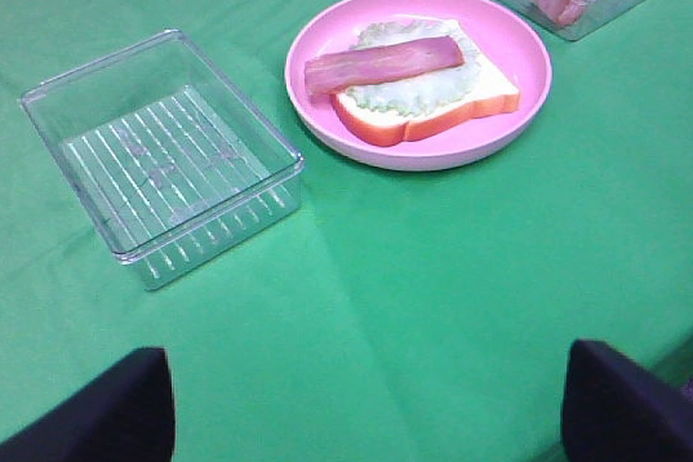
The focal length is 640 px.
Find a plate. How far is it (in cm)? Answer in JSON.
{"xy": [506, 39], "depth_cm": 54.4}
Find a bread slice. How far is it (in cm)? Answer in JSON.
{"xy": [492, 94], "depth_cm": 49.5}
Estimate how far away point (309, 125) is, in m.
0.48
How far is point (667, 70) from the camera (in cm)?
54.4
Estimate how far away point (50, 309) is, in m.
0.42
